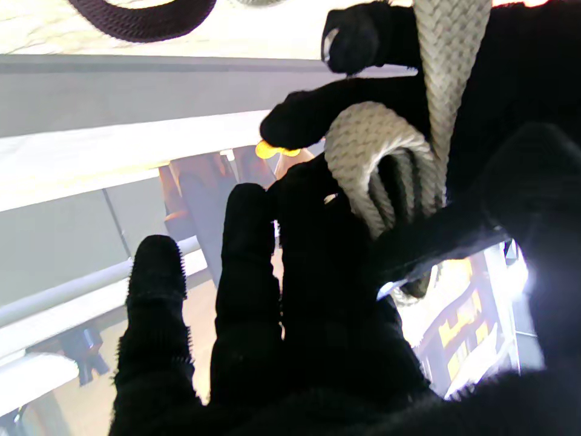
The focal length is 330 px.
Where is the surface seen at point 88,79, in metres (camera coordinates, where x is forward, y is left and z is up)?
(0.390, 0.233, 0.160)

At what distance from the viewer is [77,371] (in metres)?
0.345

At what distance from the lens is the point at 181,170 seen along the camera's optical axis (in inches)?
17.51

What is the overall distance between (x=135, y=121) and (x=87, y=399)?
0.313m

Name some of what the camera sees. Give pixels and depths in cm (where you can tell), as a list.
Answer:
- dark belt (143, 15)
- beige braided belt (370, 152): 10.3 cm
- marble table (10, 27): 29.5 cm

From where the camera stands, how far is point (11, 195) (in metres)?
0.332

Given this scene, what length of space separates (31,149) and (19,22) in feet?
0.387

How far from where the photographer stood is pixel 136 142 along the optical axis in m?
0.412

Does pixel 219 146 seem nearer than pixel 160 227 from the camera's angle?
No

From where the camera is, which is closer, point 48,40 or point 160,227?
point 48,40

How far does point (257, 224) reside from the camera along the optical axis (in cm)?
11.2

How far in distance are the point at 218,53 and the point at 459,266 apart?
0.813m

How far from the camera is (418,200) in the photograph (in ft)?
0.398

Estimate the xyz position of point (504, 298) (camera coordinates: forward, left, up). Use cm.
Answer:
(110.4, -74.0, -28.0)

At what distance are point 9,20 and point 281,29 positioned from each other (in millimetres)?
286

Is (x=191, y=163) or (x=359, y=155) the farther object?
(x=191, y=163)

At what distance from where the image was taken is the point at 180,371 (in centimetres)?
10.2

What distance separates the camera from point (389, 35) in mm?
117
